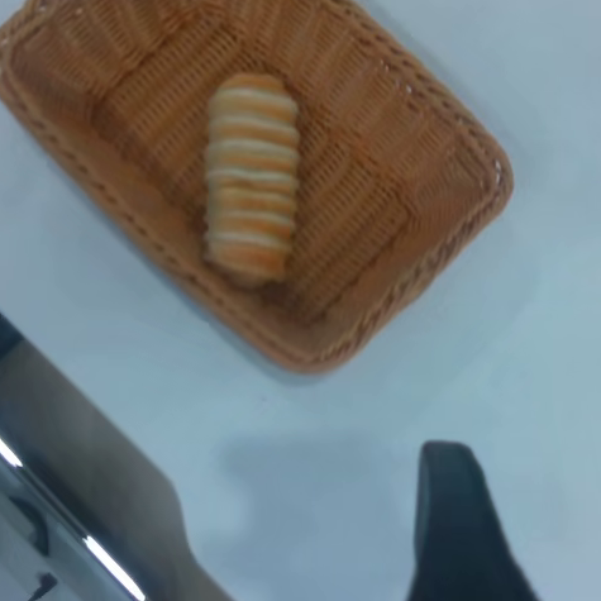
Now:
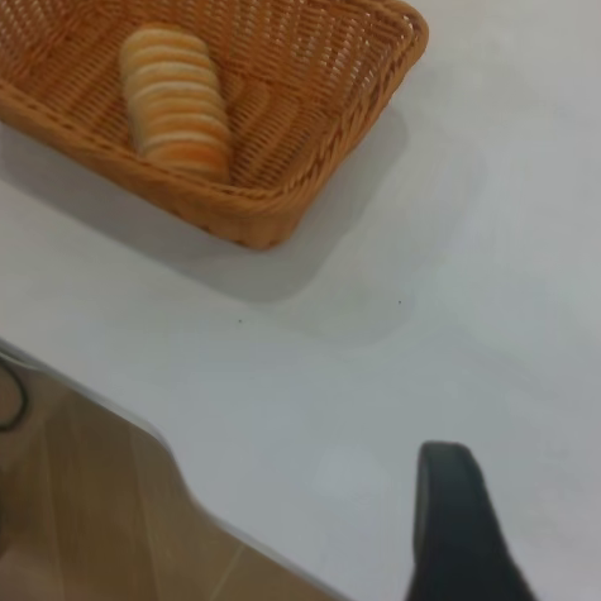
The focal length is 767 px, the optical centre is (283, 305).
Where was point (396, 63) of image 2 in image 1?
[468, 225]
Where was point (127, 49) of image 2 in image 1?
[217, 104]
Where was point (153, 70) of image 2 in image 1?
[236, 148]
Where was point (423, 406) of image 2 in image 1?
[399, 518]
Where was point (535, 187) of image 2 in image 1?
[574, 319]
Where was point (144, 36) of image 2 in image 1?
[236, 96]
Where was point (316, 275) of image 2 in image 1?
[343, 368]
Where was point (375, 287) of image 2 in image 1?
[391, 393]
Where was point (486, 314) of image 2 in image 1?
[482, 442]
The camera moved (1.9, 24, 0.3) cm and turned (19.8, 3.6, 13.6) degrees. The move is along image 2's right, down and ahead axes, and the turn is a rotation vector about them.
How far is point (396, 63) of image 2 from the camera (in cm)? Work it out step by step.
Match in image 1: (468, 225)
Lens distortion: small
Without the rotation = (468, 225) rotated by (-19.8, -3.6, -13.6) degrees = (428, 454)
Parallax in y = 454 - 63 = 391 px
Pixels from centre = 454 - 305 = 149 px
Depth = (focal length * move down - pixels from centre * move ahead) / parallax = (767 * 24 - 149 * 0.3) / 391 = (18408 - 44.7) / 391 = 18363.3 / 391 = 47.0 cm
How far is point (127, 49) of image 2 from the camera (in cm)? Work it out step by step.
Match in image 1: (217, 104)
Lens distortion: small
Without the rotation = (217, 104) rotated by (-19.8, -3.6, -13.6) degrees = (157, 397)
Parallax in y = 397 - 49 = 348 px
Pixels from centre = 397 - 305 = 92 px
Depth = (focal length * move down - pixels from centre * move ahead) / parallax = (767 * 24 - 92 * 0.3) / 348 = (18408 - 27.6) / 348 = 18380.4 / 348 = 52.8 cm
